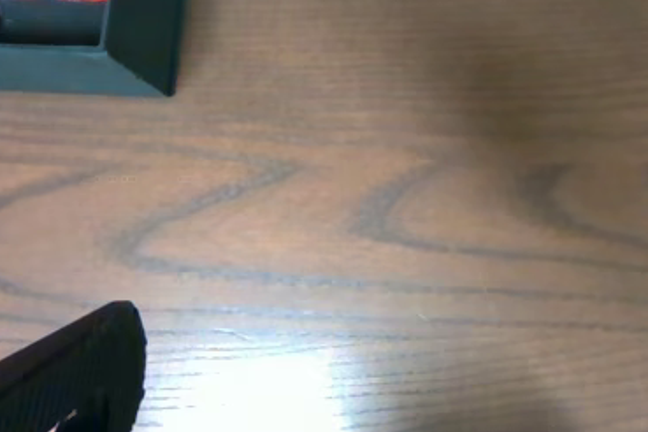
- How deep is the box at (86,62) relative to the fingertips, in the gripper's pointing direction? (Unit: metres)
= 0.188
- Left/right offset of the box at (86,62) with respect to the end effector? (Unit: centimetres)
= 15.6 to the left
